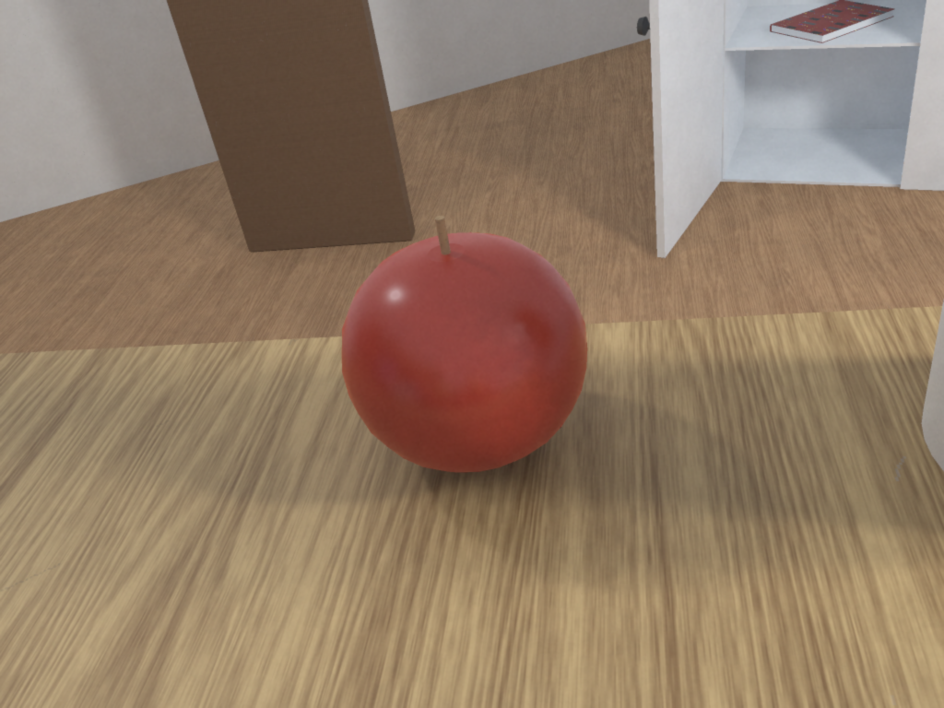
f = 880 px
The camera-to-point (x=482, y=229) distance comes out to 172 cm.
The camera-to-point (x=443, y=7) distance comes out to 229 cm.
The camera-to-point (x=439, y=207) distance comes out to 183 cm.
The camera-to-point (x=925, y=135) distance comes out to 153 cm.
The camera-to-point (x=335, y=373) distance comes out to 31 cm.
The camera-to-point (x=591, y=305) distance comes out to 144 cm.
